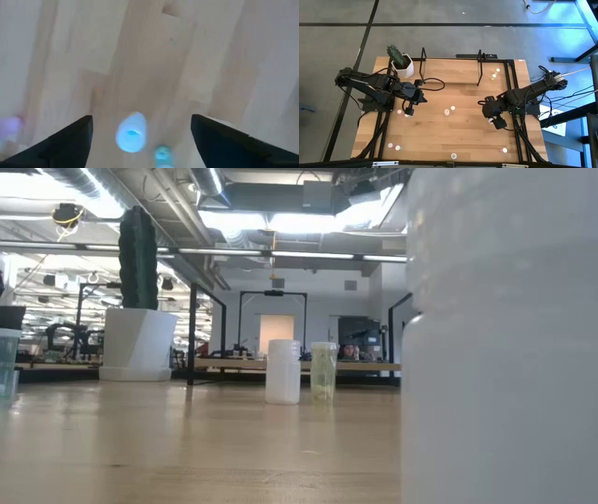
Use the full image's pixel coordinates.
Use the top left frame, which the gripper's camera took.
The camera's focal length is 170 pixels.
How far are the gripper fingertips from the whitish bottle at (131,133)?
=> Approximately 8.1 cm.
